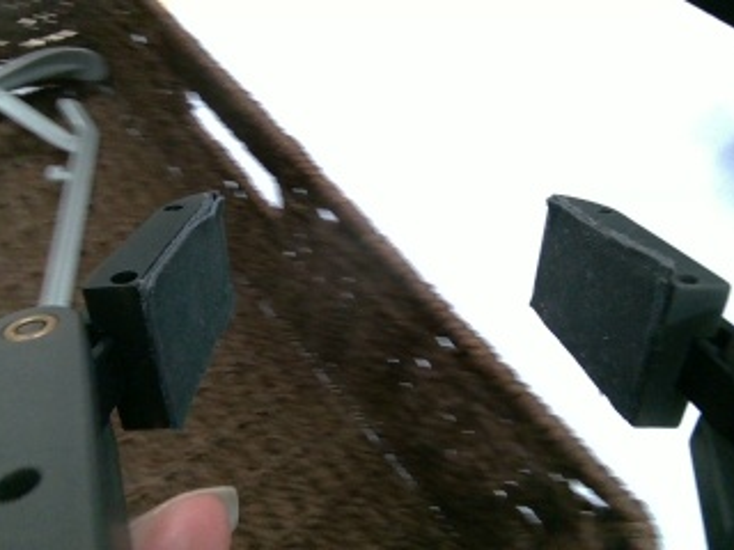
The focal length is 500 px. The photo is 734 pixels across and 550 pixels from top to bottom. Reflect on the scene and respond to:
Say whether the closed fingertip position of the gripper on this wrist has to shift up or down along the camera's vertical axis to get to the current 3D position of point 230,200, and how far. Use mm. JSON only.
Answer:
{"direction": "up", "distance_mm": 32}

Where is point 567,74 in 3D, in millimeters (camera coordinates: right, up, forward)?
(169, 170, 423)

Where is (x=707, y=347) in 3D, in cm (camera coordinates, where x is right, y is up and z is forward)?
(5.2, -1.1, 7.7)

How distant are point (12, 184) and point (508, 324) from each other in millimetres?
293

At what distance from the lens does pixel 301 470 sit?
22.1cm

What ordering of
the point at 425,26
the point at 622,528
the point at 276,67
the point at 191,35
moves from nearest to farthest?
the point at 622,528
the point at 191,35
the point at 276,67
the point at 425,26

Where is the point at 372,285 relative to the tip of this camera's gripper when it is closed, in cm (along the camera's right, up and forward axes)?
(0.0, -0.8, 5.5)

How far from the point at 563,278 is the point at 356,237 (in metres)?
0.068

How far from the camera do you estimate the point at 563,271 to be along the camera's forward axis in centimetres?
10.5

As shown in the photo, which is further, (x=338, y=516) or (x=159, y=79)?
(x=159, y=79)

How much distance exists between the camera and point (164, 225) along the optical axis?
0.094 m

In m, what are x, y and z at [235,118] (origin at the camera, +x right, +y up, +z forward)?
(-0.050, 0.060, 0.188)

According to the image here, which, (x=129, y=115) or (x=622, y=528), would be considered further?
(x=129, y=115)

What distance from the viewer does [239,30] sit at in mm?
390

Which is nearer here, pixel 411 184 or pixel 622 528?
pixel 622 528

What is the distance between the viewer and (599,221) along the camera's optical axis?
3.83 inches

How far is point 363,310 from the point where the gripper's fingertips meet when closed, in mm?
73

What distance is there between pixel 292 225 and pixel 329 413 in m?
0.096

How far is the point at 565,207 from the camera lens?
0.104 m

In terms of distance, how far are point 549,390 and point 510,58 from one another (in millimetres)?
294

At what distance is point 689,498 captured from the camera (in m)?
0.243

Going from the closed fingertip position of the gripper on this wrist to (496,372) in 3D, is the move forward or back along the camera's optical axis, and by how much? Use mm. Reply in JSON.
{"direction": "forward", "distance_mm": 27}

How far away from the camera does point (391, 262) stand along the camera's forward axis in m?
0.145

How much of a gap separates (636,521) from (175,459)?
0.179 m

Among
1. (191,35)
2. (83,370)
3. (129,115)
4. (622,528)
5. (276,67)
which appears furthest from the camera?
(276,67)

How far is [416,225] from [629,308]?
8.92 inches

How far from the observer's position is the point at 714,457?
0.231 ft
